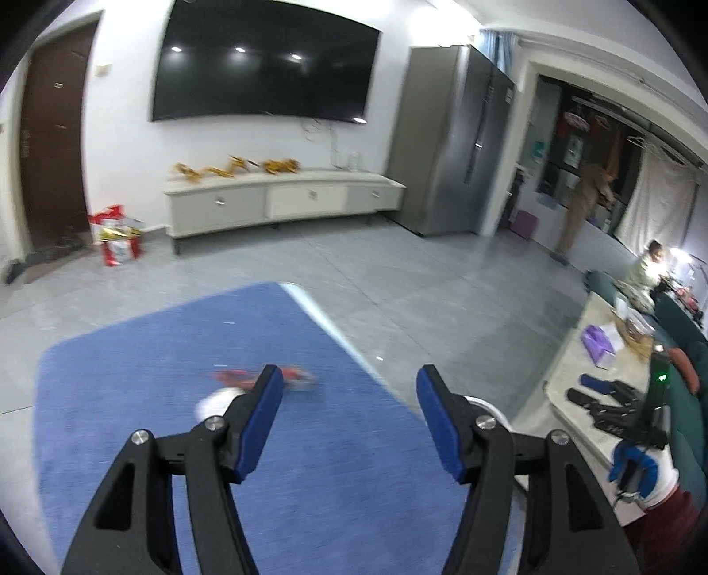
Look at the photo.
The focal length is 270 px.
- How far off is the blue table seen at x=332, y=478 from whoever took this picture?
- Close to 26.4 centimeters.
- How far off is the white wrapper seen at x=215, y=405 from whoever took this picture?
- Close to 28.5 centimeters.
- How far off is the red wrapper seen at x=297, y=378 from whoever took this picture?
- Close to 35.1 centimeters.
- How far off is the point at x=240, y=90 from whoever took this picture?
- Close to 120.8 centimeters.
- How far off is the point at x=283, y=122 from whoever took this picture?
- Close to 156.3 centimeters.
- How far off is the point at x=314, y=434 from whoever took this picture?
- Close to 30.7 centimeters.
